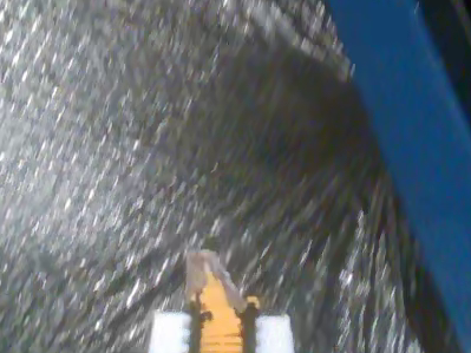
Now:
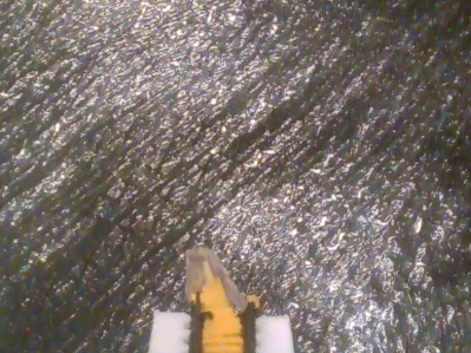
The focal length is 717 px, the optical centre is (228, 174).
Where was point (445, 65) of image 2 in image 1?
[275, 256]
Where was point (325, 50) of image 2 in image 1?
[185, 245]
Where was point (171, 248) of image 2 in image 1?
out of view
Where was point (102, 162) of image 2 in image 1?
[3, 339]
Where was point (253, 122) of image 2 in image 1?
[129, 302]
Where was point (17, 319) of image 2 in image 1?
out of view
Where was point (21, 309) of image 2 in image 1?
out of view
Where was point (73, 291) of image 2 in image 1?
out of view
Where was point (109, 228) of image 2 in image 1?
out of view
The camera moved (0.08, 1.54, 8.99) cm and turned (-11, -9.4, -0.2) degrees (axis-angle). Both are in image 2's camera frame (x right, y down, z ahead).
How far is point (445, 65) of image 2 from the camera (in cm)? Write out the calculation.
Same point in image 1: (275, 256)
Lens distortion: small
With the camera's turn undone = (275, 256) rotated by (11, 9.4, 0.2) degrees = (395, 118)
Parallax in y = 118 − 65 = 53 px
Pixels from centre = 118 − 174 = -56 px
Depth = (focal length × move down − pixels from centre × move ahead) ÷ parallax = (717 × 1.54 − (-56) × 8.99) ÷ 53 = (1104.18 − (-503.44)) ÷ 53 = 1607.62 ÷ 53 = 30.3 cm
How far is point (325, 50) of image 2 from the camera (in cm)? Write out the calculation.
Same point in image 1: (185, 245)
Lens distortion: small
With the camera's turn undone = (185, 245) rotated by (11, 9.4, 0.2) degrees = (303, 107)
Parallax in y = 107 − 50 = 57 px
Pixels from centre = 107 − 174 = -67 px
Depth = (focal length × move down − pixels from centre × move ahead) ÷ parallax = (717 × 1.54 − (-67) × 8.99) ÷ 57 = (1104.18 − (-602.33)) ÷ 57 = 1706.51 ÷ 57 = 29.9 cm
